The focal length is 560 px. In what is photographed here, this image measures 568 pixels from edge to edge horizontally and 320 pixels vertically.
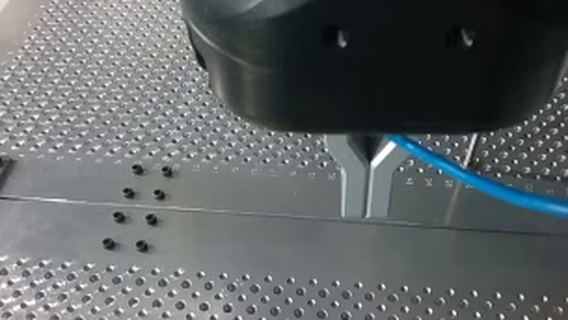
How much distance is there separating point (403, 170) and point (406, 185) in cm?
2.1

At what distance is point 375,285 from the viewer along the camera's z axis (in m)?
0.489

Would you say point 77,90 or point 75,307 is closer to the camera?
point 75,307

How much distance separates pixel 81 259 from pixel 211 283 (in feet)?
0.395

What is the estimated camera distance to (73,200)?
56.5 cm

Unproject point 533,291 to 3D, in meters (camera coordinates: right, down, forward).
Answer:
(0.218, 0.115, 0.479)

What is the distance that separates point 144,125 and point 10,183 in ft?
0.465

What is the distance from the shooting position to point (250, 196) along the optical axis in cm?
56.1

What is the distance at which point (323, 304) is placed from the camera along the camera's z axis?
0.479 meters

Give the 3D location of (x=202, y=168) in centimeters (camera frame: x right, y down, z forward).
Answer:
(-8.4, 0.9, 58.8)

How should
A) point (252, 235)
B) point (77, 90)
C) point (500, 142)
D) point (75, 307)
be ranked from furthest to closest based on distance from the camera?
point (77, 90), point (500, 142), point (252, 235), point (75, 307)

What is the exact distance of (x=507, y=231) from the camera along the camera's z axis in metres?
0.523

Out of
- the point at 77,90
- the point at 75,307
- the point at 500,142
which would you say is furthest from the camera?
the point at 77,90

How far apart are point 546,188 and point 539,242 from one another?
69mm

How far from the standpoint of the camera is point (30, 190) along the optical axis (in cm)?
57.5

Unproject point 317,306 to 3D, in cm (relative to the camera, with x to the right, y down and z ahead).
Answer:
(2.8, 12.4, 47.7)

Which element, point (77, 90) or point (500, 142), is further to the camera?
point (77, 90)

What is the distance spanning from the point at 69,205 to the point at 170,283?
0.139 m

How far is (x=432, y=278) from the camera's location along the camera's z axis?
49.2cm

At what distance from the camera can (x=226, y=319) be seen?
1.552 ft

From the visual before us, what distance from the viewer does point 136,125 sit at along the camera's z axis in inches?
24.95

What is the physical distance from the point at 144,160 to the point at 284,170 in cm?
14.5
